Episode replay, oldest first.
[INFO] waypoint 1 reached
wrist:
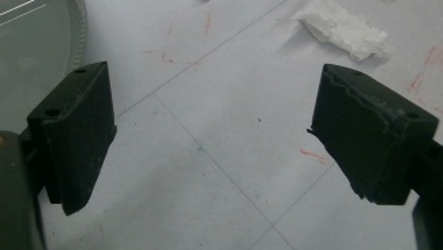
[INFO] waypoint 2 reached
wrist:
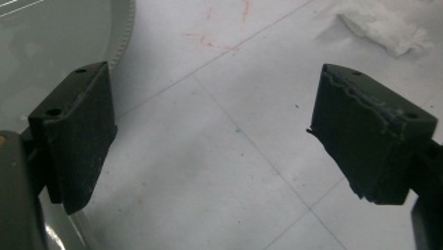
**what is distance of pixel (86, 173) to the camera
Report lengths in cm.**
Looks like 8 centimetres.

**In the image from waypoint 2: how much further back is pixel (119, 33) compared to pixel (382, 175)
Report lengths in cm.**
It's 7 centimetres deeper.

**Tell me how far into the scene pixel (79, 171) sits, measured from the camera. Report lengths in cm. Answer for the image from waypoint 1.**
Close to 8 centimetres.

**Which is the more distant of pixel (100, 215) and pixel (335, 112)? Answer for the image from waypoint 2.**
Pixel (100, 215).

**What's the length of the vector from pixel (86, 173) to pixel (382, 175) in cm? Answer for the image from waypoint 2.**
I get 8 centimetres.

